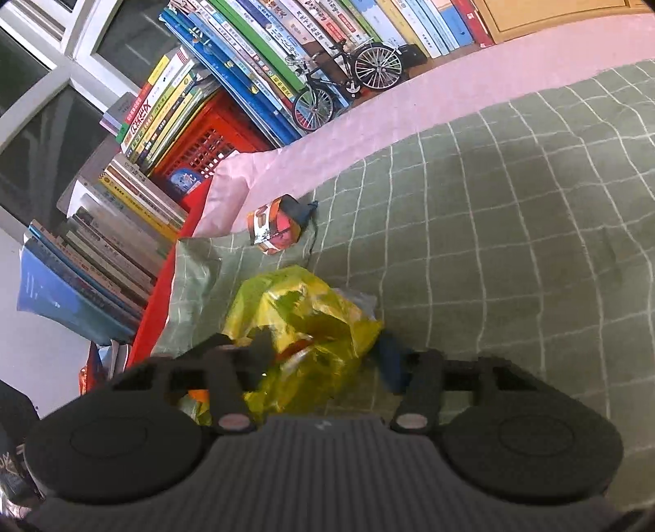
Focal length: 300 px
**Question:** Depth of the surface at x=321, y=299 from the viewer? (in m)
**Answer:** 0.141

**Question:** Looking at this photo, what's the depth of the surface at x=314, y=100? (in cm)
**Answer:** 38.3

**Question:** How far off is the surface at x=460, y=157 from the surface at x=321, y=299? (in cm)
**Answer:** 14.8

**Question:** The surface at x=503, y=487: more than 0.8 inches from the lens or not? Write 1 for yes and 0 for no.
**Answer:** 1

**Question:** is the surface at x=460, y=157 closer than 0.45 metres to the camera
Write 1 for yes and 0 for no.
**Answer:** 1

